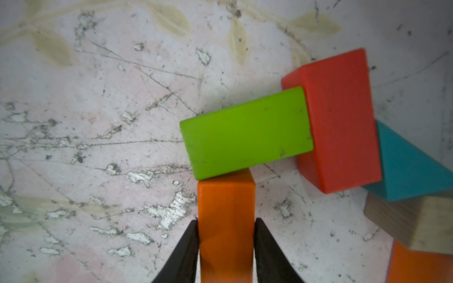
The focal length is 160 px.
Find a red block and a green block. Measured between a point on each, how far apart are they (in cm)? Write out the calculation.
Red block: at (340, 118), depth ≈ 7.3 cm
Green block: at (244, 132), depth ≈ 7.6 cm
Offset across the image ≈ 4.4 cm
Depth offset = 7.6 − 7.3 = 0.3 cm
Distance = √(offset across the image² + depth offset²) = √(4.4² + 0.3²) = 4.4 cm
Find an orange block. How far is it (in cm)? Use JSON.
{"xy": [226, 200], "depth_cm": 8.1}
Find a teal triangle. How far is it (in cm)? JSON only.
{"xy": [412, 168], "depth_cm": 7.6}
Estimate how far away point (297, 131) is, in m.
0.075
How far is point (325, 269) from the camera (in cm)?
11.9
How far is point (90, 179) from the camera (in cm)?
11.4
